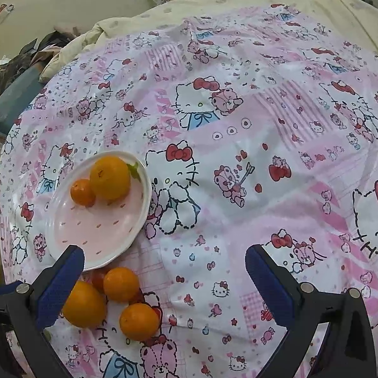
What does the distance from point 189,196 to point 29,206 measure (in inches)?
12.90

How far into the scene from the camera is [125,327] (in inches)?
6.29

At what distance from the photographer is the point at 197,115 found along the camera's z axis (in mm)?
301

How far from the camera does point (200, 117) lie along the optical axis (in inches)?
11.64

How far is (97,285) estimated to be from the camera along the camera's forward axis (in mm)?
203

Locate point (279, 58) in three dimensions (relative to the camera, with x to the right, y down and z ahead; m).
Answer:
(0.198, -0.270, 0.313)

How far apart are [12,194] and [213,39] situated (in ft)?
2.153

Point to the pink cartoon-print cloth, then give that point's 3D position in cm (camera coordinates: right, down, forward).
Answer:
(236, 138), at (6.4, -6.6, 25.0)

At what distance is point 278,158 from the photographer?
223 millimetres

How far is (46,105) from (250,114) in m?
0.575

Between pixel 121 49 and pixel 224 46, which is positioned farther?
pixel 121 49

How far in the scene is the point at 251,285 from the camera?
0.167m

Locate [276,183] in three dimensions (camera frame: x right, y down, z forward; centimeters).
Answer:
(10.4, -0.6, 21.6)

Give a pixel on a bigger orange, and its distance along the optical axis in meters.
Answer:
(109, 178), 0.246 meters

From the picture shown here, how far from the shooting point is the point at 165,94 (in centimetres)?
36.2

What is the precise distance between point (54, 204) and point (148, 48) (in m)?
0.436

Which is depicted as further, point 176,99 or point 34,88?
point 34,88

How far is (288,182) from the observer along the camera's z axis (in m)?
0.211

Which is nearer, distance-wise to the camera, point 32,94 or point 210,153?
point 210,153
